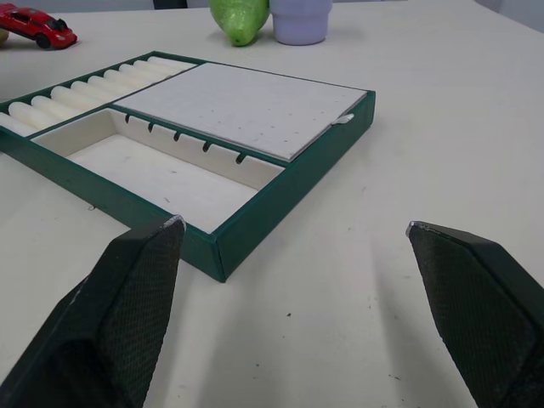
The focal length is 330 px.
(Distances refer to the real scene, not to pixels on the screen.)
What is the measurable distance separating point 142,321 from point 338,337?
0.07 metres

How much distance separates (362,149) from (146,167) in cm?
13.4

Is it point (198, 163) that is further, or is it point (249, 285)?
point (198, 163)

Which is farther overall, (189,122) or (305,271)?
(189,122)

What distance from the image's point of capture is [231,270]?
0.449ft

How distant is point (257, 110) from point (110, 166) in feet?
0.32

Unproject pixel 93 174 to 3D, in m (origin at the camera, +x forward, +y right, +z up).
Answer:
(0.157, -0.084, 0.013)

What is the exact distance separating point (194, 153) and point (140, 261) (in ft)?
0.43

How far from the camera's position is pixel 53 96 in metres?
0.25

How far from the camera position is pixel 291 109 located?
20.6 cm

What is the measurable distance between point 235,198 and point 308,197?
0.04m

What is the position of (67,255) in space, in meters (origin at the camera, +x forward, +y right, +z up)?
(0.153, -0.095, -0.024)

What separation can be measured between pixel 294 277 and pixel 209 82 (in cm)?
17.7

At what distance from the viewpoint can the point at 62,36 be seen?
413 mm

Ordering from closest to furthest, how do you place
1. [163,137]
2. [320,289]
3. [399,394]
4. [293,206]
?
[399,394] → [320,289] → [293,206] → [163,137]

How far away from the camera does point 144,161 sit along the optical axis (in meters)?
0.21

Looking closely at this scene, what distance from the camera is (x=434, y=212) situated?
0.532ft

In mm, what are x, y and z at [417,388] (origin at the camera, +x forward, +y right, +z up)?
(103, 46, -58)

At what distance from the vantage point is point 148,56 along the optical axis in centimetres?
31.1

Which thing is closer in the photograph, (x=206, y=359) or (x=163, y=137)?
(x=206, y=359)

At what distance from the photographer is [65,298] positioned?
0.06m

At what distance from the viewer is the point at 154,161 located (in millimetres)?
205

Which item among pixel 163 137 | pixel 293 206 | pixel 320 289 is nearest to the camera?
pixel 320 289
